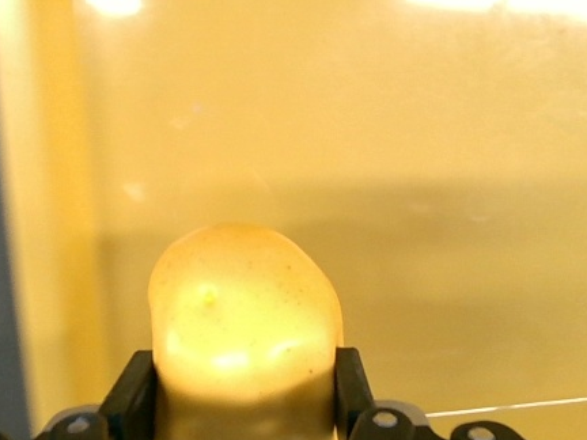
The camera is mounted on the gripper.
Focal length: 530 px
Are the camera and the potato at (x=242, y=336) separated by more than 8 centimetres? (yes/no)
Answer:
Yes.
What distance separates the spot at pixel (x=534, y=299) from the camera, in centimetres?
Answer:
26.4 centimetres.
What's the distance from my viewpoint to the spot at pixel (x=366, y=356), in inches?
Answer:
10.1 inches.
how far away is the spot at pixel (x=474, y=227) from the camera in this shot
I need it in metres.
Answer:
0.250 metres.
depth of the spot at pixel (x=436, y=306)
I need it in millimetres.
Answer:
256 millimetres.
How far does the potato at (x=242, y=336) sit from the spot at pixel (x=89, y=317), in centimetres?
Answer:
11.0 centimetres.
